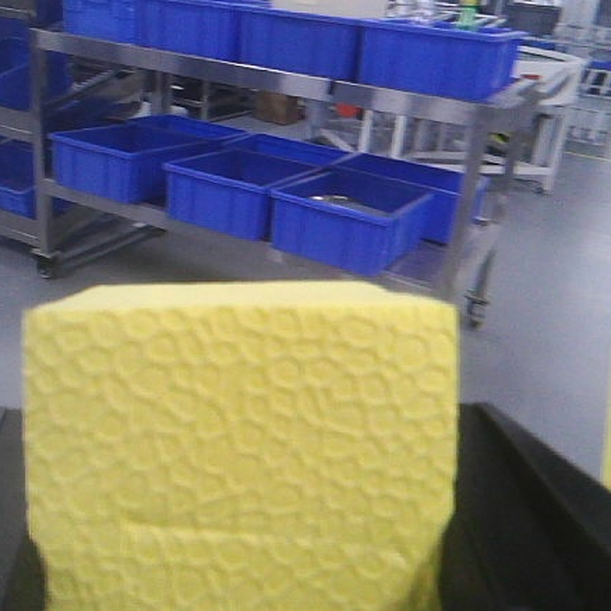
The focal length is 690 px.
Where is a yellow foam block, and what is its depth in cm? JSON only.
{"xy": [242, 357], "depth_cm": 8.2}
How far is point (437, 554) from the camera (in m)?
0.09
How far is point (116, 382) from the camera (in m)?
0.08
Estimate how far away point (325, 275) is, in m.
1.96
